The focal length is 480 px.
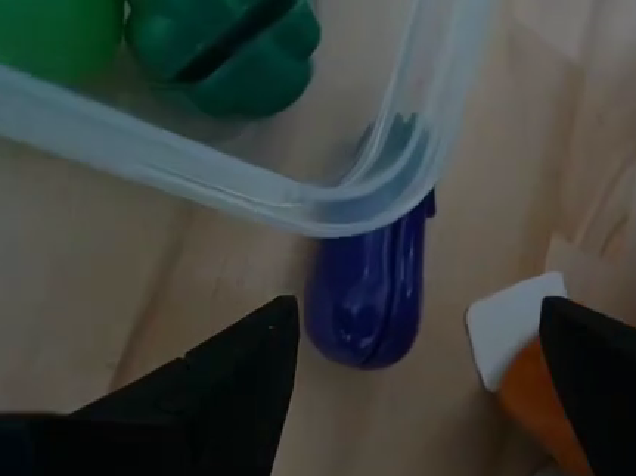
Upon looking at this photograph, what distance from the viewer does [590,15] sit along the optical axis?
20.7cm

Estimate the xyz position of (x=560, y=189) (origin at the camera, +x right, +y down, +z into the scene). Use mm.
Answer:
(103, -21, 192)

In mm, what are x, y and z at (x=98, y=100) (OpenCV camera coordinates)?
(-57, -36, 132)

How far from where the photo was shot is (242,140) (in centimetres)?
14.5

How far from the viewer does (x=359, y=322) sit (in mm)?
125

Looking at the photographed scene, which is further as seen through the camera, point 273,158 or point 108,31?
point 273,158

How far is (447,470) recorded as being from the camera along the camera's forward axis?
0.163 m

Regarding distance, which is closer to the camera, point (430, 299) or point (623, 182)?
point (430, 299)

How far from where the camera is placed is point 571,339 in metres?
0.086

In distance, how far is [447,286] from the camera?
0.168m

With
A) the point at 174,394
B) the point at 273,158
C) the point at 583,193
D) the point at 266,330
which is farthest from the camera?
the point at 583,193

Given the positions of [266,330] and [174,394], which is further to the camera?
[266,330]

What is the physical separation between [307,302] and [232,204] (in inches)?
2.70

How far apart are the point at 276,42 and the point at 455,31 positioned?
0.034m

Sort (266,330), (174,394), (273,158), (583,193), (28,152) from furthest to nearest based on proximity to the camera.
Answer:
1. (583,193)
2. (273,158)
3. (28,152)
4. (266,330)
5. (174,394)

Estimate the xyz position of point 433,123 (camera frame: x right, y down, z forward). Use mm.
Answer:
(21, -21, 87)

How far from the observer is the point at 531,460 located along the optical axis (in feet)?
0.582

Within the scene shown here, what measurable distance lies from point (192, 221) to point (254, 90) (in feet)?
0.176

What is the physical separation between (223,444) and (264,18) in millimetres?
73

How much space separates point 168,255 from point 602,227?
0.593 feet

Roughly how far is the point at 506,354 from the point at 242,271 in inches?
4.10

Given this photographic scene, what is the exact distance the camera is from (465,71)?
0.090 metres

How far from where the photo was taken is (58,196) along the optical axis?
128mm
